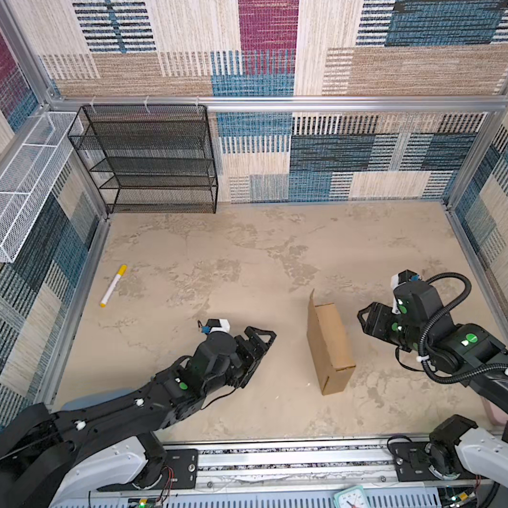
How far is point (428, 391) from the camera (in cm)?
85.1
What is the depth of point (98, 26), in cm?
82.7
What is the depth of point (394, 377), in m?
0.870
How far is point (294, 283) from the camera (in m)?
1.038
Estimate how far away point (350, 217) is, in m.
1.213
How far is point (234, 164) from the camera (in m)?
1.161
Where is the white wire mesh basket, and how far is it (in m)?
(0, 227), 0.718 m
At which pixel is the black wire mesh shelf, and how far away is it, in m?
(144, 158), 1.126 m
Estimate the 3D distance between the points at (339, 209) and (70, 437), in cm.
99.5
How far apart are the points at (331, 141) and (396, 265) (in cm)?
42.6
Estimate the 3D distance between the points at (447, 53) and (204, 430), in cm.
106.3
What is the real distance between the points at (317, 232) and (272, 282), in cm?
24.1
